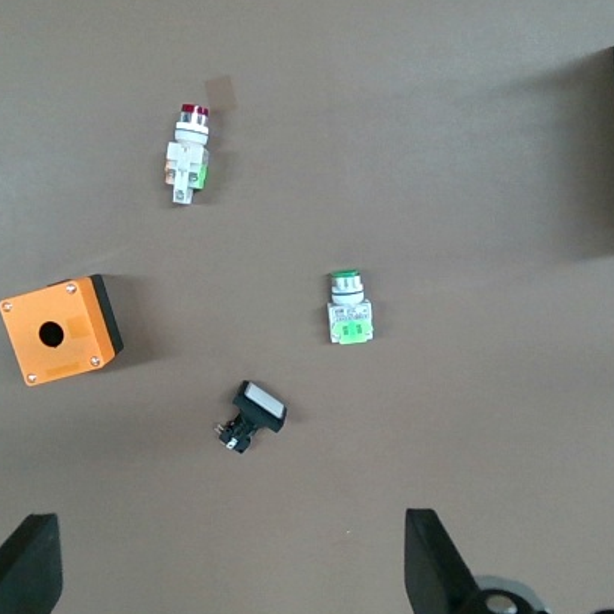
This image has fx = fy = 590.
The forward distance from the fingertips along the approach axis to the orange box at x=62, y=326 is 324 mm.
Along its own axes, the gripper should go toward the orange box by 166 mm left and 15 mm up.
